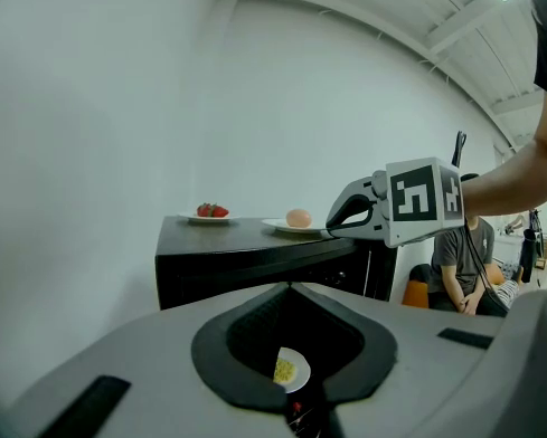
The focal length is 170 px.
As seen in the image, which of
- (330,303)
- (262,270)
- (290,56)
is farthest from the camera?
(290,56)

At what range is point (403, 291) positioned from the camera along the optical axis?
113.4 centimetres

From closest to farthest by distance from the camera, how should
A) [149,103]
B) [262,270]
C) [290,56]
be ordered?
[262,270]
[149,103]
[290,56]

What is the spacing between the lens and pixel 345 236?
0.25 meters

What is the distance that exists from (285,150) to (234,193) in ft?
1.21

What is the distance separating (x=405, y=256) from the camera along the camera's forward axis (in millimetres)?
1096

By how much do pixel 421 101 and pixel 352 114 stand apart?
0.87 meters

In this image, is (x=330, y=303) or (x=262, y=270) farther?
(x=262, y=270)

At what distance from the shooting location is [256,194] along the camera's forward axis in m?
0.89

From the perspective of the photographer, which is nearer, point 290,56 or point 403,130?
point 290,56

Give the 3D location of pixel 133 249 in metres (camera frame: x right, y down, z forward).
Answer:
(-0.695, 0.166, 0.723)

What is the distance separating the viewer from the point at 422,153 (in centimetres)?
102.3

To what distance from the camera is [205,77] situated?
29.52 inches

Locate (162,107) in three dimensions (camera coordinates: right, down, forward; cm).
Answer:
(-59.5, -56.5, 69.7)

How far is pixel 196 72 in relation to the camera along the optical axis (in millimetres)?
731

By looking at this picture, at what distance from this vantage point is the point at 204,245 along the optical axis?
17.9cm

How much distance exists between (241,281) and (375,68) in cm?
163.7

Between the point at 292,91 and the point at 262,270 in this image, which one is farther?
the point at 292,91

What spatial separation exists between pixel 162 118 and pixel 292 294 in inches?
39.86

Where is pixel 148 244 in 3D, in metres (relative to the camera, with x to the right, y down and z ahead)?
(-0.620, 0.135, 0.749)

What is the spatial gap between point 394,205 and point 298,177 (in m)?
0.79

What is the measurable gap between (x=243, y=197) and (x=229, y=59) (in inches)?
33.68

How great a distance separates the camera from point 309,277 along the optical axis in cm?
36.0
